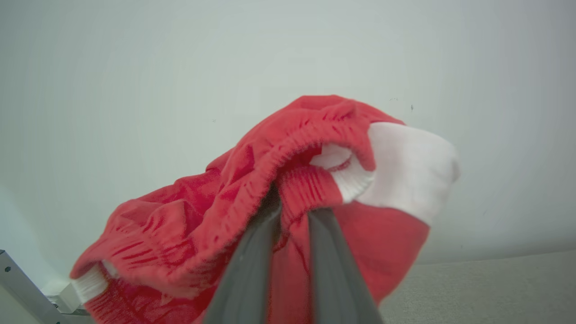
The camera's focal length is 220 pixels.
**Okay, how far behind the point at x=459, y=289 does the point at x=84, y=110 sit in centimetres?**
Approximately 9.1 centimeters

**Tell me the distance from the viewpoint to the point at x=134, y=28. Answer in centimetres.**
Approximately 36.9 centimeters

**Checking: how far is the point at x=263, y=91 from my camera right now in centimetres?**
Approximately 39.5 centimeters

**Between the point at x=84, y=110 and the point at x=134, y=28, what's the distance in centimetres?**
Approximately 20.1 centimeters

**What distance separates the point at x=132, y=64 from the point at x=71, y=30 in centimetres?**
Approximately 12.8 centimeters

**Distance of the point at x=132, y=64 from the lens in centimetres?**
Approximately 39.0 centimeters

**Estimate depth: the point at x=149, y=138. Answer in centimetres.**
Approximately 43.9 centimeters

